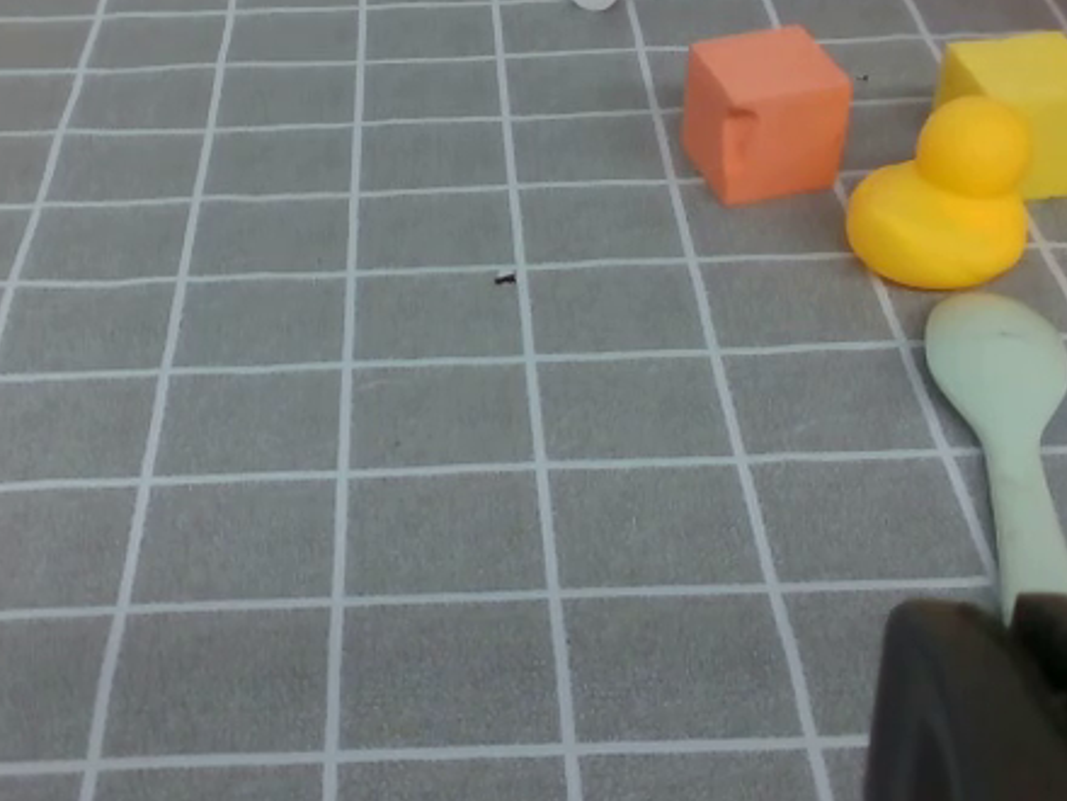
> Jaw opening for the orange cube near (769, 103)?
Approx. 5.3cm.
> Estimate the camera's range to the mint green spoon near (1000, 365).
Approx. 38.5cm.
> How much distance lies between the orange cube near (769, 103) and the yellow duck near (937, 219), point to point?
Approx. 5.8cm.
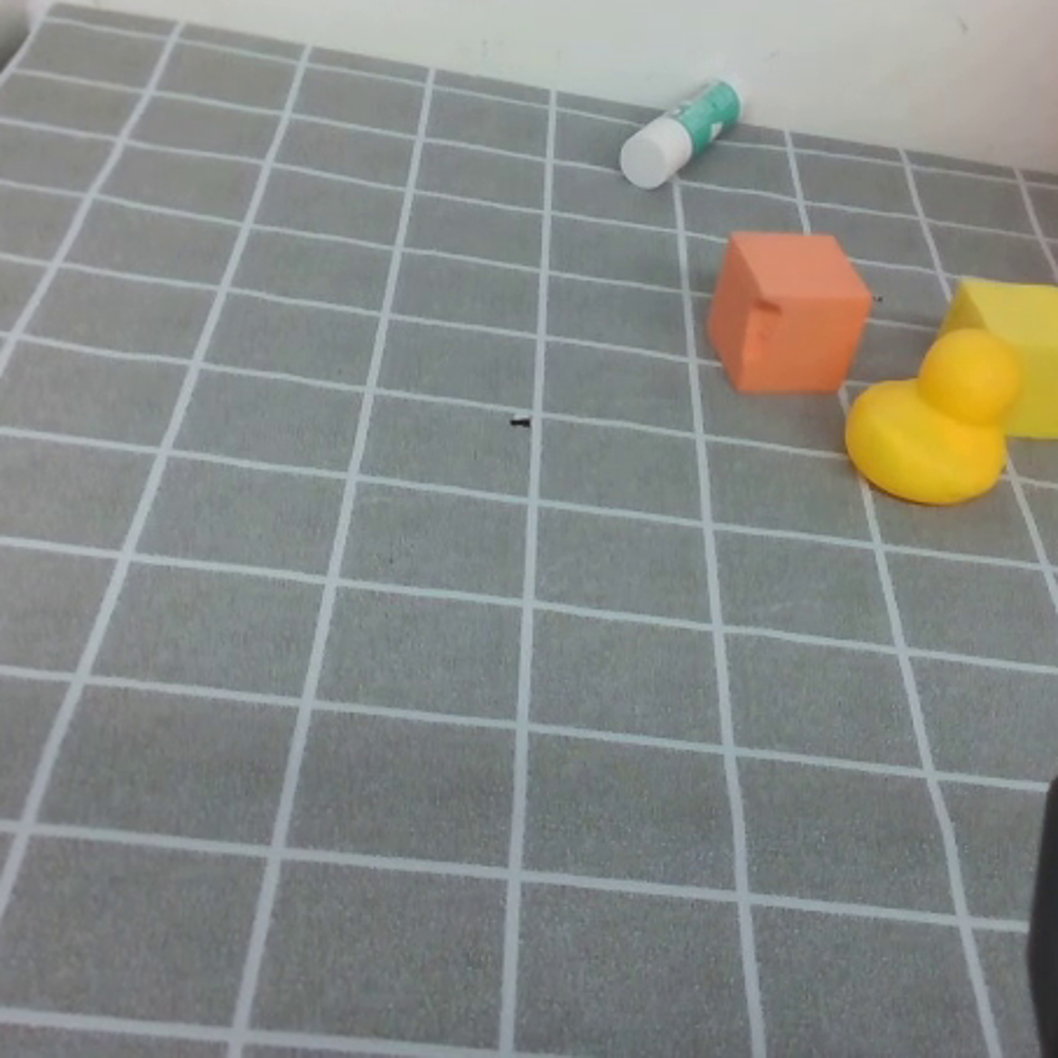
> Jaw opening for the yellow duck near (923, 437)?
Approx. 5.4cm.
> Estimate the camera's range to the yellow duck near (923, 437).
Approx. 42.1cm.
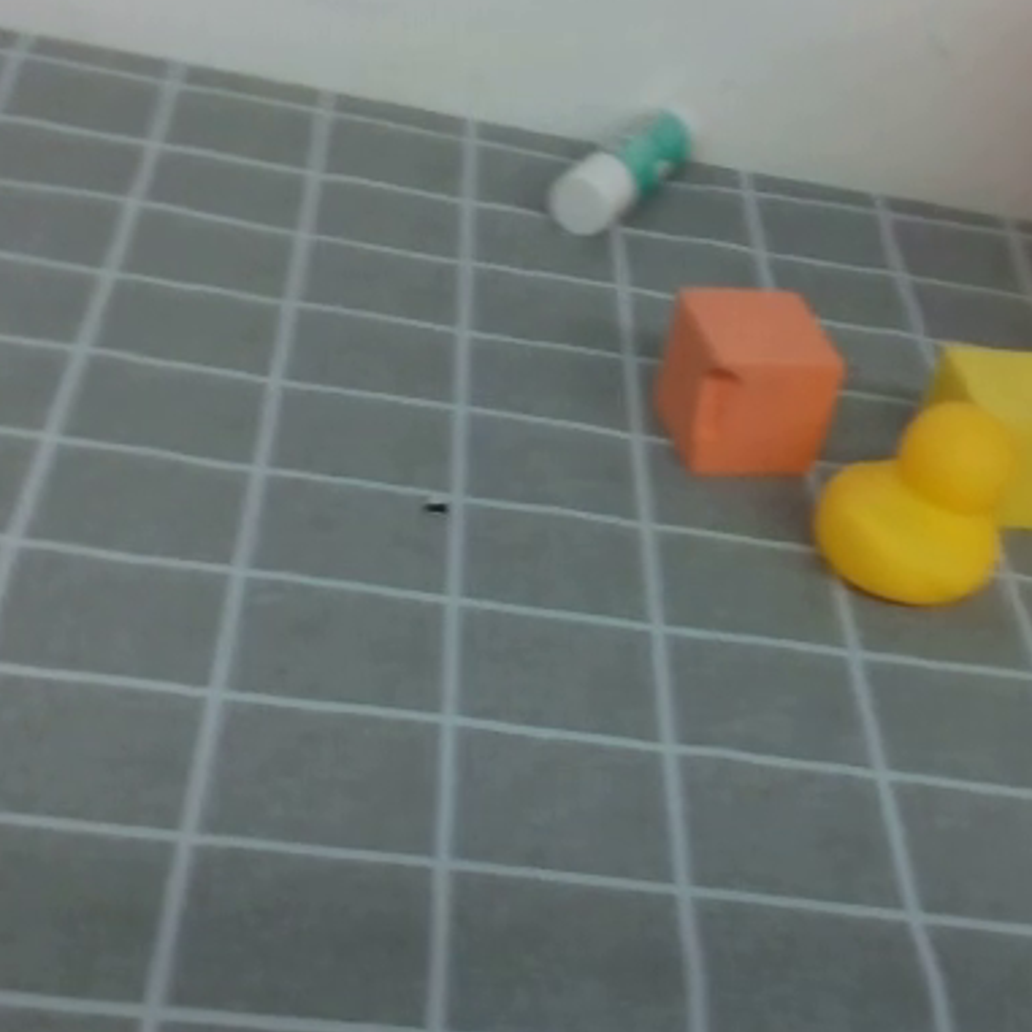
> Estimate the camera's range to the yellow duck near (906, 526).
Approx. 42.3cm.
